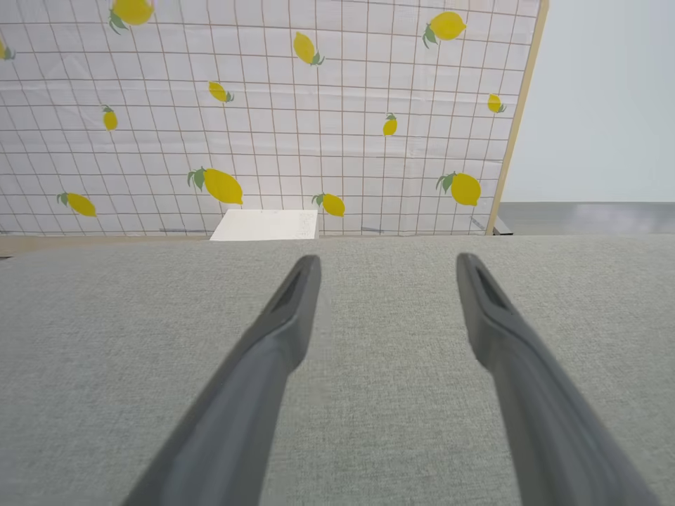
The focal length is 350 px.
estimated 3D distance, the lemon-print screen @ (242, 112) to the point at (287, 453): 69.5 cm
estimated 3D distance, the point at (98, 148) to the point at (364, 428): 85.1 cm
estimated 3D distance, the point at (224, 38) to the point at (50, 202): 57.7 cm
estimated 3D distance, the point at (3, 321) to the point at (614, 209): 141.3 cm
depth of the lemon-print screen @ (242, 112): 72.3 cm
the point at (614, 209) depth (from camera): 103.5 cm
camera range gap the point at (98, 148) over the point at (364, 428): 58.8 cm
